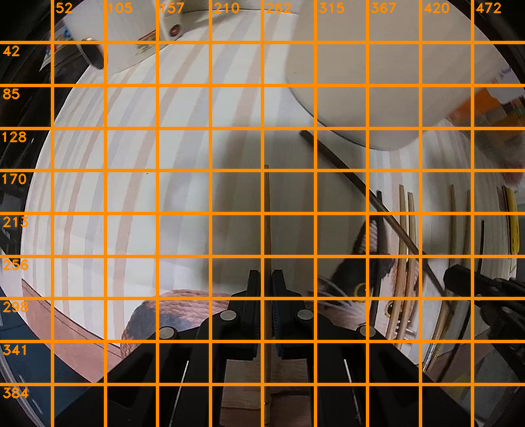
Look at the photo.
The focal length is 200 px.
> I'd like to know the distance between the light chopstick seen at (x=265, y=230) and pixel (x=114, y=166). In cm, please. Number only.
14.8
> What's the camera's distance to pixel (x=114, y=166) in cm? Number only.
13.9
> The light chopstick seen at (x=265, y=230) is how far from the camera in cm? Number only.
13.4
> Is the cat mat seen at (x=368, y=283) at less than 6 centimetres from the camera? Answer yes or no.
No
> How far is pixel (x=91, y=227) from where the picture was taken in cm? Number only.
13.1
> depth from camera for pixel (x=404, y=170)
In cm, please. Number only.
15.7
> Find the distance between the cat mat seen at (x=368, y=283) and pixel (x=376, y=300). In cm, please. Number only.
1.9
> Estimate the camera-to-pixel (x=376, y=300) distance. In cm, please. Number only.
14.1
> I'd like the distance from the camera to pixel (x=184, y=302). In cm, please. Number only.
13.2
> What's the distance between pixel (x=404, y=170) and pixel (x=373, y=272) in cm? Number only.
10.5
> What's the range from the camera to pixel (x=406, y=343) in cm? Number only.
13.7
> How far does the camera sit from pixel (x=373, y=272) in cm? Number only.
14.3
